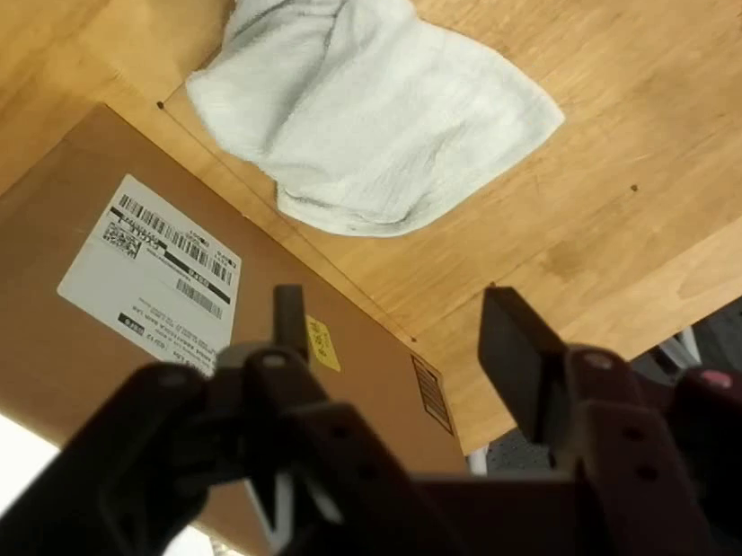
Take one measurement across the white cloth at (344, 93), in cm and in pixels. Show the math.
Physical size ≈ 23.3 cm
Opposite edges: (236, 4), (467, 196)
Apparent size = sqrt((467 - 236)^2 + (196 - 4)^2) = 300 px
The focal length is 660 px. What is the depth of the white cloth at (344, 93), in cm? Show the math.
Depth = focal length * physical size / apparent size = 660 * 23.3 / 300 = 51.3 cm
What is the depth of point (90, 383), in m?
0.299
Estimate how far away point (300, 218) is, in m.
0.544
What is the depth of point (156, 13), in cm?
48.4
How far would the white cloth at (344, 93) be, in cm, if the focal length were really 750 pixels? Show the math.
Depth = focal length * physical size / apparent size = 750 * 23.3 / 300 = 58.2 cm
